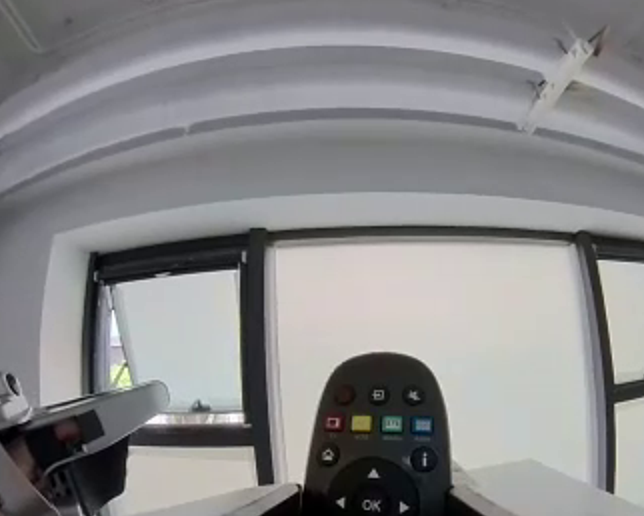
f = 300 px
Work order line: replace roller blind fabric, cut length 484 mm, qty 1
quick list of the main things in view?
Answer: remote control, windows, ceiling, white-and-black equipment
Estimate how far from the lens the black remote control seen at (373, 475) is. Tell me briefly.
Answer: 0.082m from the camera.
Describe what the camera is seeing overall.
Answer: An indoor view looking up toward a pale wall and ceiling, with dark-framed windows covered by light panels or blinds. A dark handheld controller with coloured buttons stands upright at the bottom centre, and a white and black piece of equipment pokes in at the lower left. The left window is tilted open a bit.
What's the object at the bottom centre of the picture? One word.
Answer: Remote
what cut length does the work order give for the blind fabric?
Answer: 484 mm
